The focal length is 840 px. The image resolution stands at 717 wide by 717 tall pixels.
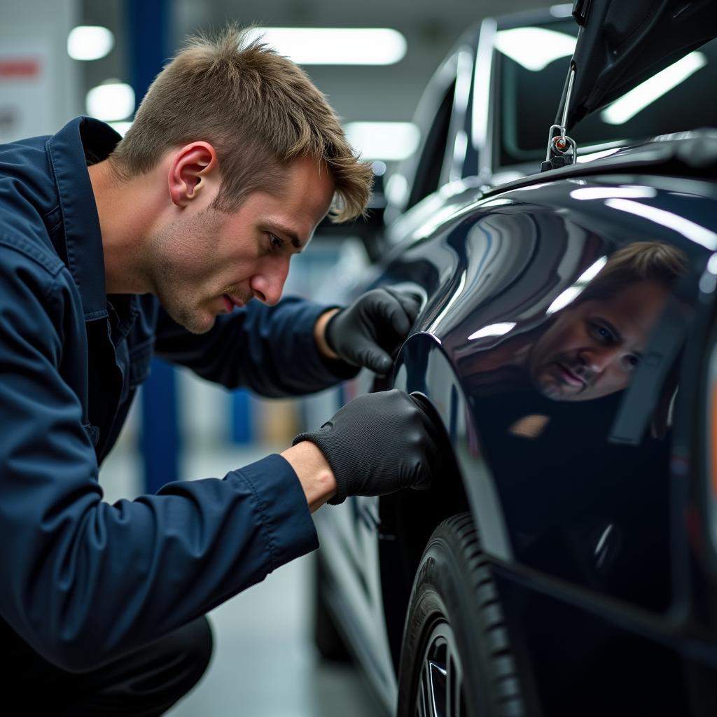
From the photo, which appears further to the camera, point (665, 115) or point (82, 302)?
point (665, 115)

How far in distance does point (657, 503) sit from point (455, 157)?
51.1 inches

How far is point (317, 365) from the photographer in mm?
1782

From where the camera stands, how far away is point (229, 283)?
131 cm

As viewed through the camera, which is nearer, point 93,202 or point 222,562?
point 222,562

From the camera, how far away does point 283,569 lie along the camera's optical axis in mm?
3758

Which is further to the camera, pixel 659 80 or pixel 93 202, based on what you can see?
pixel 659 80

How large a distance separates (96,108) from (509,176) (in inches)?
366

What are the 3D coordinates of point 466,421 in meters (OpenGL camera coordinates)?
(0.11, -0.06, -0.85)

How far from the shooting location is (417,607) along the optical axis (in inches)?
39.2

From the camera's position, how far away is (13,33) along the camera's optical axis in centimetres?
348

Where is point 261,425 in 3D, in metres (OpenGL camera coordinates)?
(-0.89, -0.61, -7.69)

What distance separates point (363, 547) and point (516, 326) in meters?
0.72

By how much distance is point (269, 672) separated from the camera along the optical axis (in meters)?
2.57

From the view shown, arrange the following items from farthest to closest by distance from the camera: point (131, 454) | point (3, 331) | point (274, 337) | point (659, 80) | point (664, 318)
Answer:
1. point (131, 454)
2. point (274, 337)
3. point (659, 80)
4. point (3, 331)
5. point (664, 318)

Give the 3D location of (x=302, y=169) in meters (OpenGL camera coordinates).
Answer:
(-0.08, 0.28, -1.26)

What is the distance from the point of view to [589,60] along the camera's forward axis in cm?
109

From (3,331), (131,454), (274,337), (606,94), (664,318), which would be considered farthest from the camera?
(131,454)

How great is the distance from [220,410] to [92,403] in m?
6.48

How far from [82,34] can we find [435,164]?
6.53 m

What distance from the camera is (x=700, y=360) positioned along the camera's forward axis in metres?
0.64

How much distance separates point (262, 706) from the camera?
7.64ft

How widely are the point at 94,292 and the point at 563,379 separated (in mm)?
758
